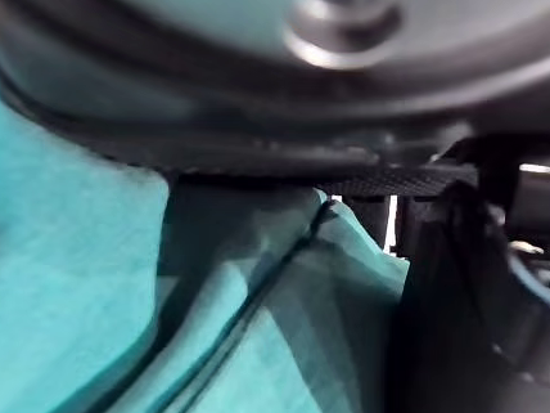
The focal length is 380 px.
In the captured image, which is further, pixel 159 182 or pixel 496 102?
pixel 159 182

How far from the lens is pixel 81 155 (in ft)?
0.23

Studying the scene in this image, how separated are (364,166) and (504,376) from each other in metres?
0.04

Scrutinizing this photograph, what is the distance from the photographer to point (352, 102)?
51 millimetres

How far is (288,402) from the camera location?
0.06m

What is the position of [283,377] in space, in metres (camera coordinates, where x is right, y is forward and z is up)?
(0.001, 0.063, -0.029)

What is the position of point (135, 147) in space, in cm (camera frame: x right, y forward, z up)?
(-2.2, 6.9, 0.9)

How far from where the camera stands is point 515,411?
4.3cm

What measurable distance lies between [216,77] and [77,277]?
0.118 ft

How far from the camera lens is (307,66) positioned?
5.0cm

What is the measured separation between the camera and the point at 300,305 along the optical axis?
0.07 metres

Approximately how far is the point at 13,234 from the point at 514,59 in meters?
0.07

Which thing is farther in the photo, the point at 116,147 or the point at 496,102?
the point at 116,147

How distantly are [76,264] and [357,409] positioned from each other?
5.2cm

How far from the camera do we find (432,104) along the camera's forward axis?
0.05 m

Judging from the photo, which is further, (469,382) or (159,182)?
(159,182)

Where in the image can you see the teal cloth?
(106, 386)

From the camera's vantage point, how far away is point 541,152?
5.1 centimetres
